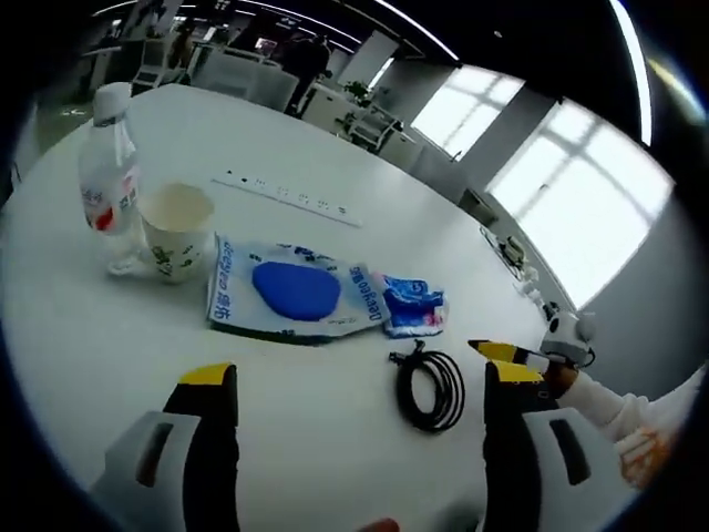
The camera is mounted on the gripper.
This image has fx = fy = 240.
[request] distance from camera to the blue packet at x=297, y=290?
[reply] Close to 25.6 centimeters.
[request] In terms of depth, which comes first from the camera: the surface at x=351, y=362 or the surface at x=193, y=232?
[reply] The surface at x=193, y=232, it seems.
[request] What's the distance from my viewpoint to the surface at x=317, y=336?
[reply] Somewhere near 23.5 centimeters.
